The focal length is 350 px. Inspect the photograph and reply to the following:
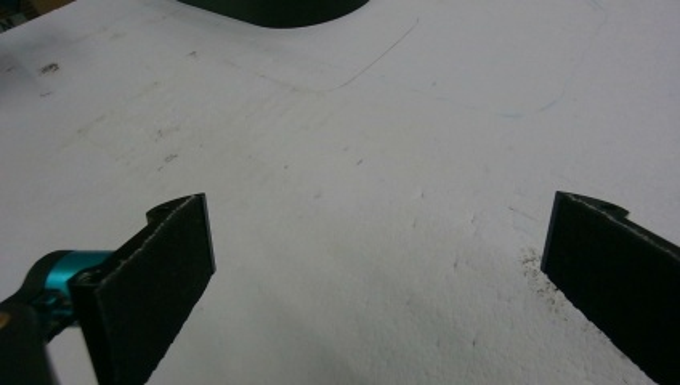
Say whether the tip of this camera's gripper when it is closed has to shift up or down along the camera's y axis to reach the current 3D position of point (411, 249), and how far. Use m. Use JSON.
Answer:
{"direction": "down", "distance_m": 0.020}

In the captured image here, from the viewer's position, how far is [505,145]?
194 millimetres

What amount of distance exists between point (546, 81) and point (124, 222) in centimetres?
27.4

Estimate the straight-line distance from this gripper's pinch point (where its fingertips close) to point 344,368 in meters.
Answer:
0.064

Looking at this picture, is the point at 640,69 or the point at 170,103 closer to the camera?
the point at 640,69

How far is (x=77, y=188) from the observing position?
0.732 feet

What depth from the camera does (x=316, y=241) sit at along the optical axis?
171 mm

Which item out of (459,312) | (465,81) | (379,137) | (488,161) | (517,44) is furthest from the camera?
(517,44)

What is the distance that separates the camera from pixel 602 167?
175mm

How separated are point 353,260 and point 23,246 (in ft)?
0.625

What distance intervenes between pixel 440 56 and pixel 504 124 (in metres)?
0.087

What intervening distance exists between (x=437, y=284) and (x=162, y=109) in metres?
0.239

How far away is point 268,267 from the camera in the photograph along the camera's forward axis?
16.5cm

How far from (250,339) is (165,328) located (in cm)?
8.0

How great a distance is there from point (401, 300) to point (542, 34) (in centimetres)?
23.9

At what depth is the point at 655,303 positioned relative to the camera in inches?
2.51

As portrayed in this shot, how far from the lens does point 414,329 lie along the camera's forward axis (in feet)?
0.449

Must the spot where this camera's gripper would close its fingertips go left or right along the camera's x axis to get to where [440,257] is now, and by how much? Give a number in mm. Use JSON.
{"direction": "right", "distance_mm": 36}

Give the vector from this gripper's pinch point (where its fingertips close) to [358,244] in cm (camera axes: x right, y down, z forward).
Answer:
(0.0, 1.8, 5.4)

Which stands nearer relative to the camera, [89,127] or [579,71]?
[579,71]

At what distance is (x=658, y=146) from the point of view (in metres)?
0.178

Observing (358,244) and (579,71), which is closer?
(358,244)

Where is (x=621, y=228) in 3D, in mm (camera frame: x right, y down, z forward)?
(57, 7, 70)

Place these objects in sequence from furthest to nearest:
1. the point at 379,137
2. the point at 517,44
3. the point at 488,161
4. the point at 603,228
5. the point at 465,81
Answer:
1. the point at 517,44
2. the point at 465,81
3. the point at 379,137
4. the point at 488,161
5. the point at 603,228

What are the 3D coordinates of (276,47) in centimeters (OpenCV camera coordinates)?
(-5.6, -12.8, 30.8)

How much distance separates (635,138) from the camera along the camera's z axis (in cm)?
18.3

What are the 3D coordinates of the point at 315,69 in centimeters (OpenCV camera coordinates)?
(-1.9, -9.6, 27.5)
